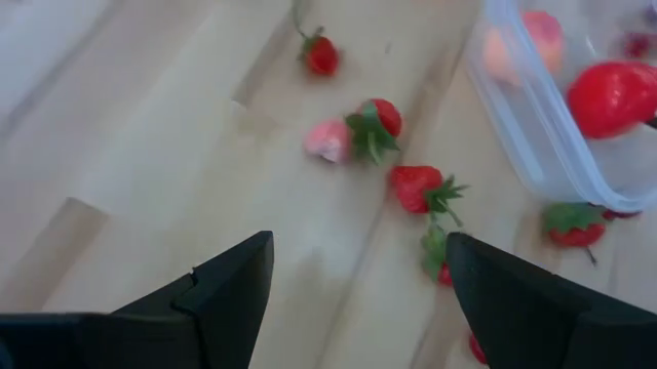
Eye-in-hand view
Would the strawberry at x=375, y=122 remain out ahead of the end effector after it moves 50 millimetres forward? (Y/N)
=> Y
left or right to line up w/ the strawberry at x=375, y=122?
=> right
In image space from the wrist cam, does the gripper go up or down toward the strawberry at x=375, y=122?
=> up
